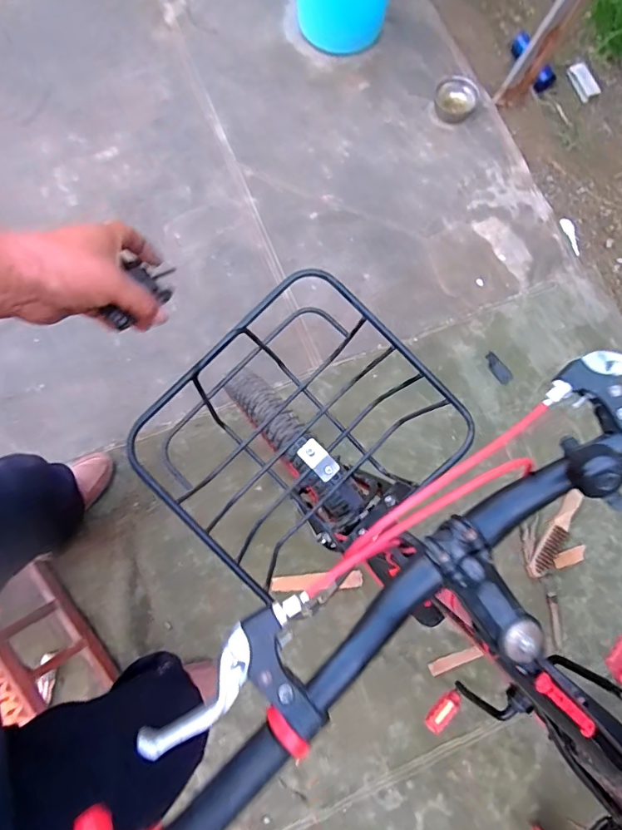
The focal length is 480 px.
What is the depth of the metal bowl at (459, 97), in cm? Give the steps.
Edges: (456, 75), (456, 123)
Real span: about 13.6 cm
Span in the image = 123 - 75 = 48 px
Depth = focal length * real span / span in the image = 480 * 13.6 / 48 = 136.0 cm
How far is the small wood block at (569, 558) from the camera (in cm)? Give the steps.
Edges: (553, 563), (585, 551)
Real span: about 7.8 cm
Span in the image = sqrt((585 - 553)^2 + (563 - 551)^2) = 34 px
Depth = focal length * real span / span in the image = 480 * 7.8 / 34 = 110.1 cm
